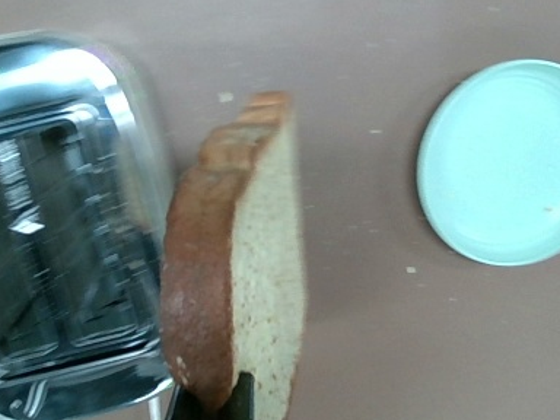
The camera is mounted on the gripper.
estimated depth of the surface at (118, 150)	33.3 centimeters
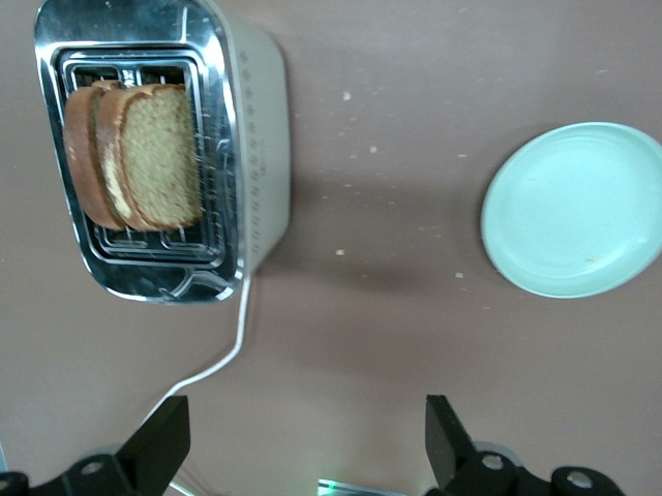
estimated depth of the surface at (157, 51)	27.9 centimeters
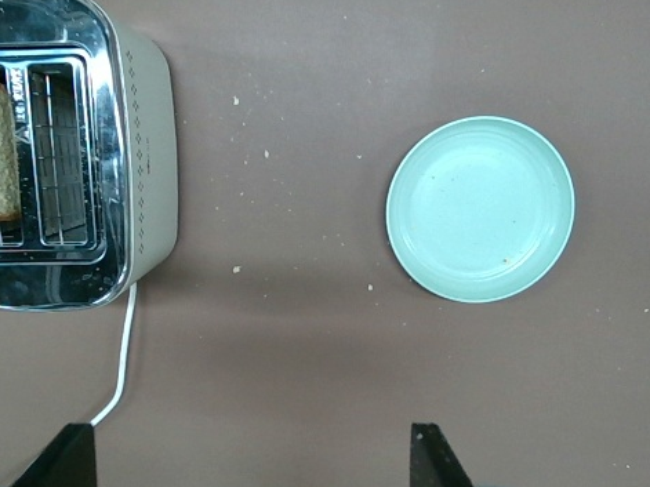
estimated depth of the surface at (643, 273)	61.5 centimeters
